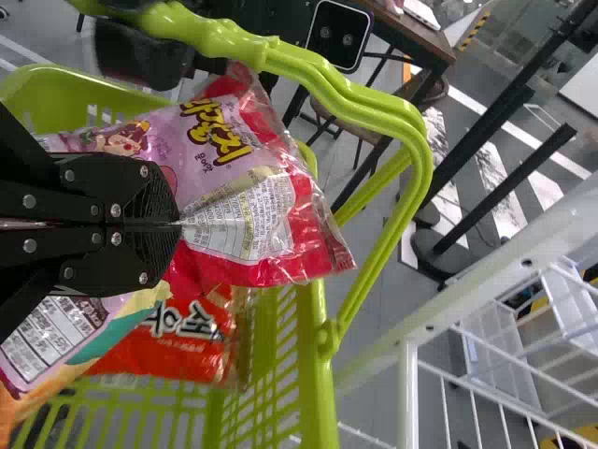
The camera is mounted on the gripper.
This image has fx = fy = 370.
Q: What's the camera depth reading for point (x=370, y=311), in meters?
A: 1.61 meters
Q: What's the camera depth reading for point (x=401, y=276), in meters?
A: 1.83 meters
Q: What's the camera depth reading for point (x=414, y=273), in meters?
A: 1.89 meters
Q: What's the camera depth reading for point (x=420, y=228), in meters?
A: 2.16 meters
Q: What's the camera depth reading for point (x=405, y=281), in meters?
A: 1.83 meters
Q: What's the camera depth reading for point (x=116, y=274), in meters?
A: 0.13 meters
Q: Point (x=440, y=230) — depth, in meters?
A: 2.24 meters
